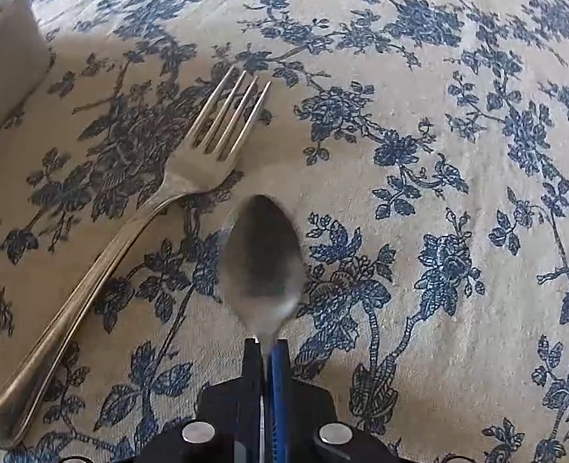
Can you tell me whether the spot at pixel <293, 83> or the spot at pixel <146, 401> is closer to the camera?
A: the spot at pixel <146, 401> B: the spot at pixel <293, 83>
A
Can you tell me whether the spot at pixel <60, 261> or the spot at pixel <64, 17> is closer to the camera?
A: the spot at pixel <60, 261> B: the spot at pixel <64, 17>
A
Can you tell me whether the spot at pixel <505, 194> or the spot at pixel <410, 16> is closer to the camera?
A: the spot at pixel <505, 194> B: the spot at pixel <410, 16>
A
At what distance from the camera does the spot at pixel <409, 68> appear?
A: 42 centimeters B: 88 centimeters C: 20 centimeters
C
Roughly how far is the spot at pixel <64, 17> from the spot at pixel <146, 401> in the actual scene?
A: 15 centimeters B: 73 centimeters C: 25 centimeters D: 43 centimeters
C
